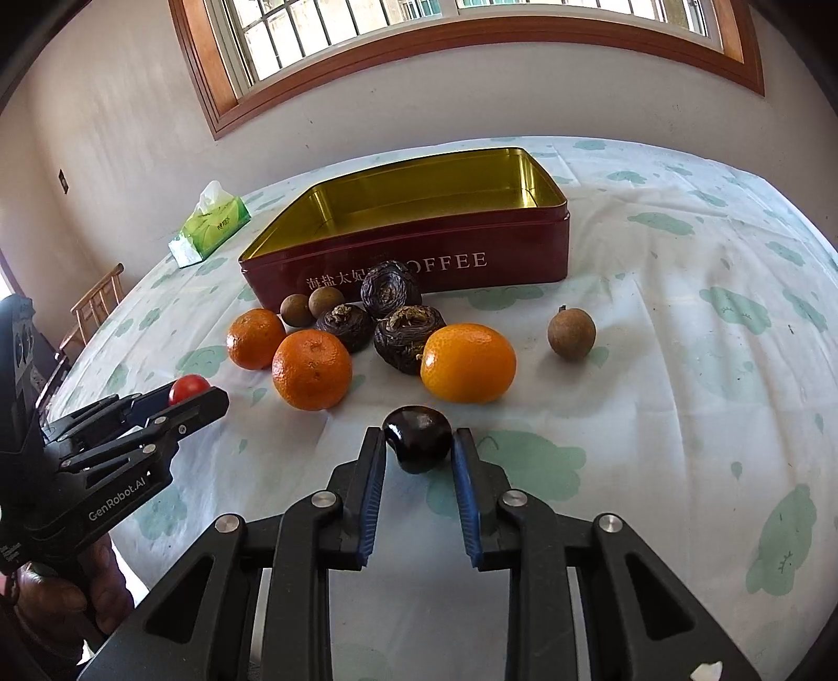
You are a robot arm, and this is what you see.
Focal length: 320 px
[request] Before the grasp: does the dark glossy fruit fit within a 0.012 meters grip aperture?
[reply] no
